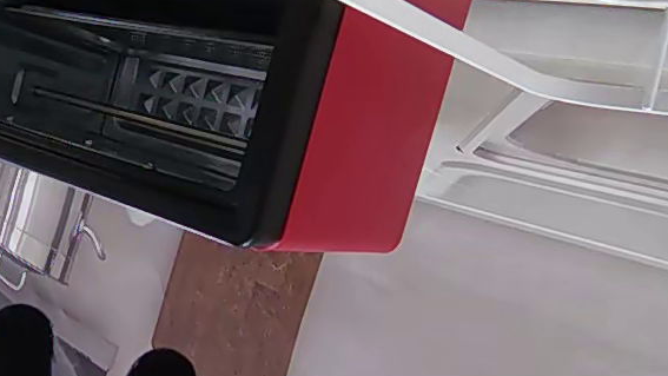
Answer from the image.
**Can you see whether the point at (495,186) or the point at (425,96) is farther from the camera? Tell me briefly.**
That would be the point at (495,186).

**camera to the point at (296,254) distance pls
In millimetres, please. Tell me briefly.**
I'd estimate 581mm.

**Work out how far the point at (520,264) is from the camera's viewpoint. In millimetres, please. Tell me briefly.**
It's about 526mm away.

**What is the distance between the camera and the point at (563,349), in millimetres? Tell me briefly.**
I'd say 512mm.

**In this picture, how far from the camera is the point at (271,289), in millimetres? Tell me briefly.**
The depth is 584mm.

**Judge whether the point at (580,25) lies more than 900mm away from the camera. Reply YES or NO.**
NO

